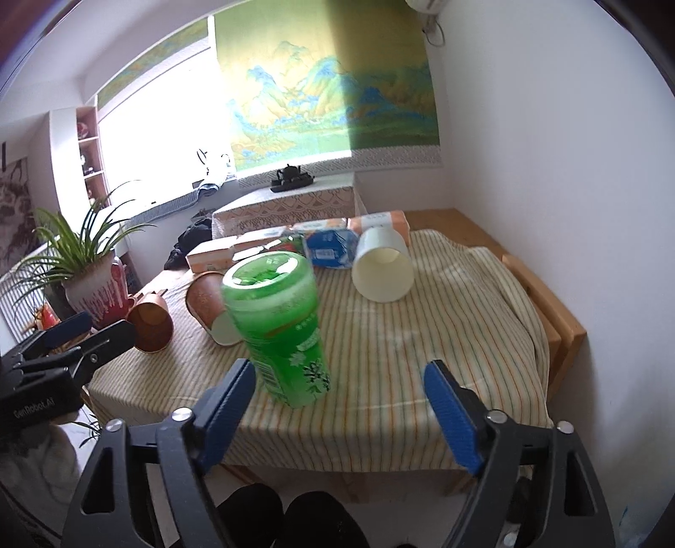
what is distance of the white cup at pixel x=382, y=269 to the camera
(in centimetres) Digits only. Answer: 30.3
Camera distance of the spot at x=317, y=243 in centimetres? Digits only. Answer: 39.4
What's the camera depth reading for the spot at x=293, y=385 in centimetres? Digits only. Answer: 19.2
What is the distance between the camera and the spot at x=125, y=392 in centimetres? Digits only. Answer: 22.7
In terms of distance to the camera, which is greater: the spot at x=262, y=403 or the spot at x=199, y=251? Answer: spot at x=199, y=251
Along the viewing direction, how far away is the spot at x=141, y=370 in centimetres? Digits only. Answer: 26.3
